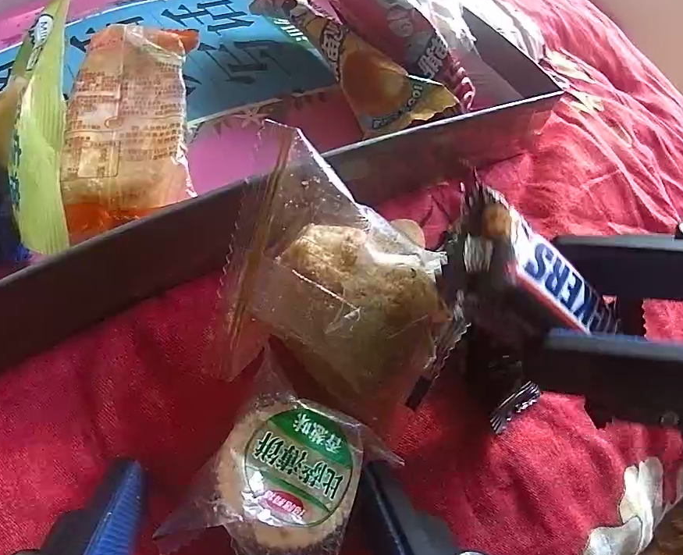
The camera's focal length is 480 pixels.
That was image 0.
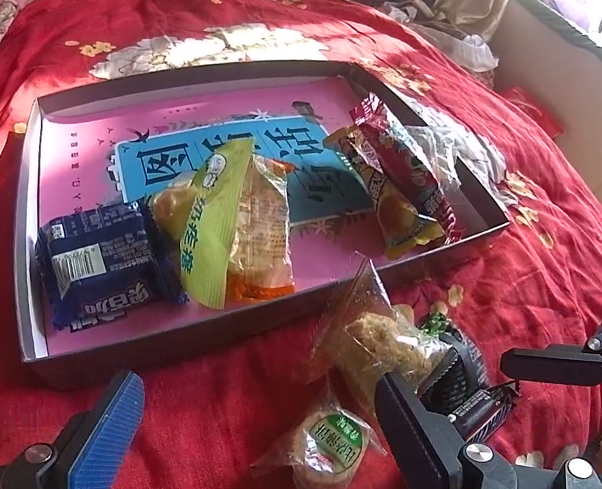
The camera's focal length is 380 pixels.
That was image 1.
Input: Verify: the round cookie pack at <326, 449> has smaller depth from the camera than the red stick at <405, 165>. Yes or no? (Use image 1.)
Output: yes
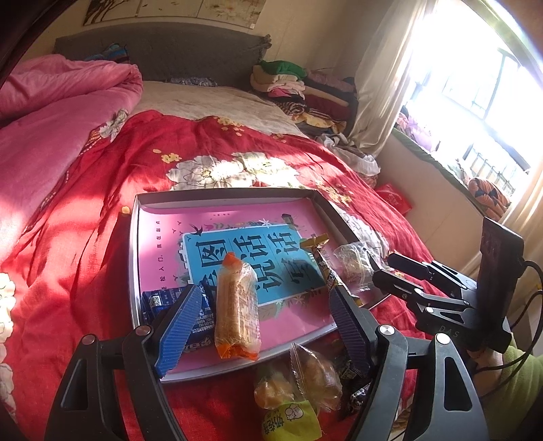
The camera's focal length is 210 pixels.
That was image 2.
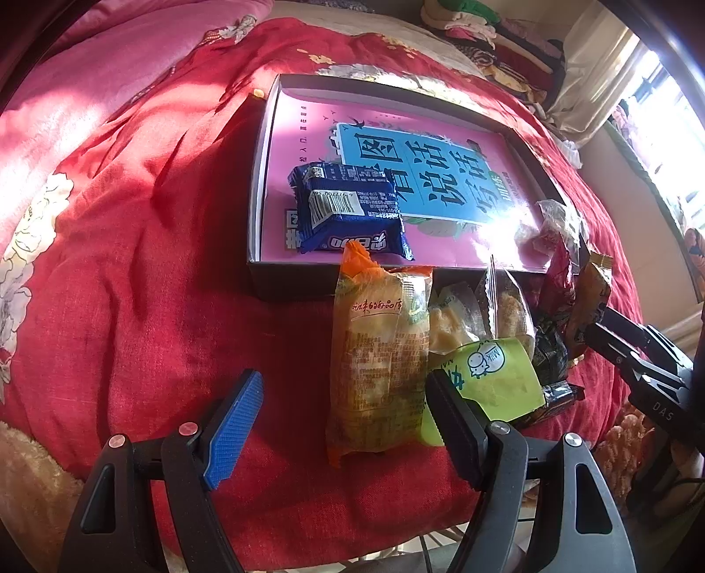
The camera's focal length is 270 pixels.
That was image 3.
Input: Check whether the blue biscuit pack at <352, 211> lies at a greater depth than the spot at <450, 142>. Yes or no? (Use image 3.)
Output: no
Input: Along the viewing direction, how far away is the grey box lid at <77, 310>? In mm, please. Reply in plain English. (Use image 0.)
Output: Looks like 115 millimetres.
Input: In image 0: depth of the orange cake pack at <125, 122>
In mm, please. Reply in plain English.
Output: Somewhere near 133 millimetres.
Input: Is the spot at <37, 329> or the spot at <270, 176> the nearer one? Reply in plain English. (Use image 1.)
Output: The spot at <37, 329>, I think.
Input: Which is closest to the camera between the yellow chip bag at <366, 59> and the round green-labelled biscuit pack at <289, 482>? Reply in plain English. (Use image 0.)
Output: The round green-labelled biscuit pack is in front.
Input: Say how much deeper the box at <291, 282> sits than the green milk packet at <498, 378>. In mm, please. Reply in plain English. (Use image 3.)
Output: Estimated 32 millimetres.
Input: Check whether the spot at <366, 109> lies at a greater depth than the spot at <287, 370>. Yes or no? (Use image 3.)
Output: yes
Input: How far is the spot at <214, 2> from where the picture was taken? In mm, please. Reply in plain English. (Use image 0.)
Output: It's 226 millimetres away.
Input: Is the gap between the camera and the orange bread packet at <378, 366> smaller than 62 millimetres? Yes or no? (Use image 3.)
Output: no
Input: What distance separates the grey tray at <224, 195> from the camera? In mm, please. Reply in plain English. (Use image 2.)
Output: About 305 millimetres from the camera.
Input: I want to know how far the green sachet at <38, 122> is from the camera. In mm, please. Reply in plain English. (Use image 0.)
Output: I'd say 103 millimetres.
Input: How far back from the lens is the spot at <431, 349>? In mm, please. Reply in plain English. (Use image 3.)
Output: 122 millimetres, roughly.
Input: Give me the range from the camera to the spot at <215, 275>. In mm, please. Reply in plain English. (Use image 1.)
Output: 166 millimetres or so.
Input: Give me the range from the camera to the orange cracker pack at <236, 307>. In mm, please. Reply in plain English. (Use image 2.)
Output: It's 170 millimetres away.
